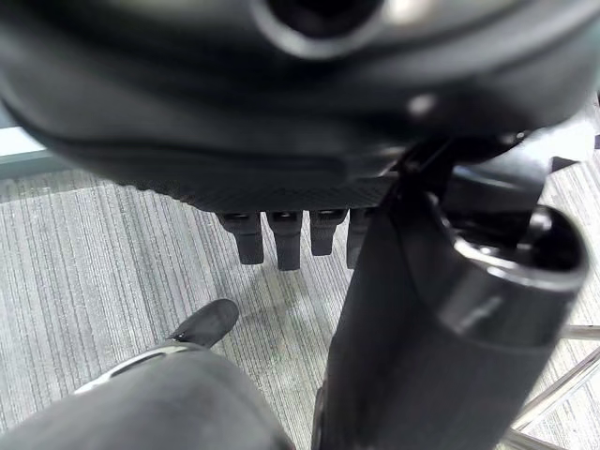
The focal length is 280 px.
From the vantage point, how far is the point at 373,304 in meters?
0.066

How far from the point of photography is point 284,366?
0.594m

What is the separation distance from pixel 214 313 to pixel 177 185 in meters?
0.504

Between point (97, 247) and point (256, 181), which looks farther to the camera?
point (97, 247)

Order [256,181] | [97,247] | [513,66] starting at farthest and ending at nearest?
1. [97,247]
2. [256,181]
3. [513,66]

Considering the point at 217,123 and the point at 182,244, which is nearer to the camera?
the point at 217,123

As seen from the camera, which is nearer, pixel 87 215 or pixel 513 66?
pixel 513 66

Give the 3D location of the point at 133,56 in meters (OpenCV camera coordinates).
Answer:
(-0.029, -0.029, 0.045)

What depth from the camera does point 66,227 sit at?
50.7 centimetres

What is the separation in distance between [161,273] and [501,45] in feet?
1.984

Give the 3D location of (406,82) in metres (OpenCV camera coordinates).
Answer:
(0.015, -0.025, 0.047)

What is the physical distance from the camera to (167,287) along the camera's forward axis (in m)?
0.546

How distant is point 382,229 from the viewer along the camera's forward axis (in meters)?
0.066

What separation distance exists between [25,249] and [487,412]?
0.680 metres

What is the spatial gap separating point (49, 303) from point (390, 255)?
2.143 feet

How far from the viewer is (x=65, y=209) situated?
20.09 inches

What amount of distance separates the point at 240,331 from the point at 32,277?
14.57 inches

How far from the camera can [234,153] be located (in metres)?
0.060

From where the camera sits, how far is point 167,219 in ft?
1.835

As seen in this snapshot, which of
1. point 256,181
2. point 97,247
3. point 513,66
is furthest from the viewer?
point 97,247

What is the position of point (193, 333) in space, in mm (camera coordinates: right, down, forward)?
(-213, 172, 505)

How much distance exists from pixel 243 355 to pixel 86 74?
1.963 feet

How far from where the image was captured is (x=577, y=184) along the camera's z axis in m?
0.743
